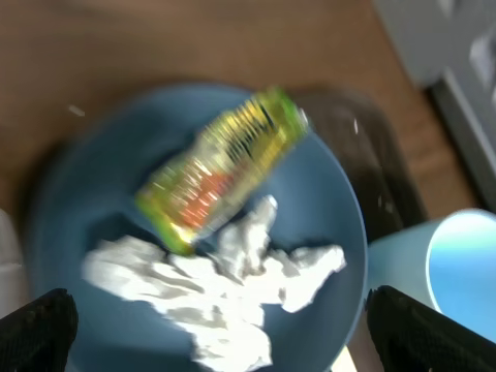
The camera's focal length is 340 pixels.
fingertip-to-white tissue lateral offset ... Left by 6 mm
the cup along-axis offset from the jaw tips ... 110 mm
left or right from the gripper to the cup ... Right
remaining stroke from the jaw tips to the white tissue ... 87 mm
